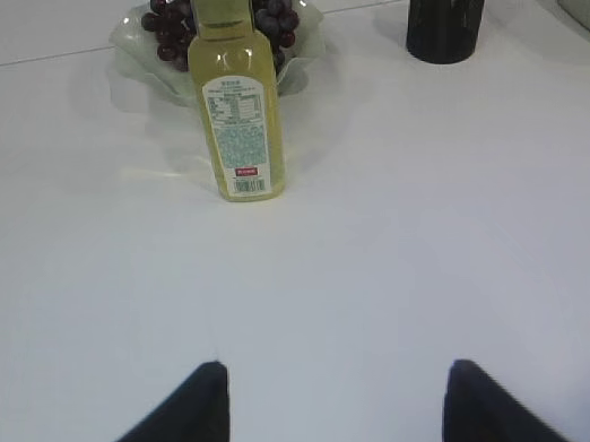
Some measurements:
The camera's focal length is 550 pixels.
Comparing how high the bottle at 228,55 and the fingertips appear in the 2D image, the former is higher.
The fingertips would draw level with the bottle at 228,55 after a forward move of 0.312 m.
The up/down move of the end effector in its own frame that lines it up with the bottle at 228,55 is 0.061 m up.
